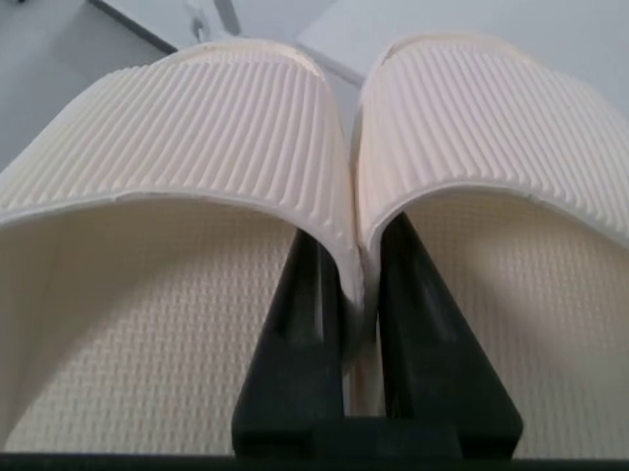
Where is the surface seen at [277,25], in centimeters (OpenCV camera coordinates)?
(-8.1, -45.9, 94.1)

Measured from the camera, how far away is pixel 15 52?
1.734 m

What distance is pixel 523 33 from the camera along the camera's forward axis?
315 millimetres

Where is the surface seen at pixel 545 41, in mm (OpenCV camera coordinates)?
(168, -142, 309)

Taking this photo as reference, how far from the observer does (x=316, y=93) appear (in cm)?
14.0

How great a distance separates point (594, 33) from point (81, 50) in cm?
182.2

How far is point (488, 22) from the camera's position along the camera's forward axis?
1.060 feet

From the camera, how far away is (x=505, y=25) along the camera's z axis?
0.320 meters

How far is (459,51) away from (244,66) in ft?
0.251

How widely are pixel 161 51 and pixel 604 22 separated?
154.5 cm

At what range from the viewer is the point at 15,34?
5.797 ft

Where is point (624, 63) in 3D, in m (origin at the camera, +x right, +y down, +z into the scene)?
(0.214, -0.119, 0.292)

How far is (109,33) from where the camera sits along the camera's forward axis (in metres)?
1.654

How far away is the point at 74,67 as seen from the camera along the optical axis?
163.3 cm

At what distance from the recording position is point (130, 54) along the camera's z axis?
1.595m
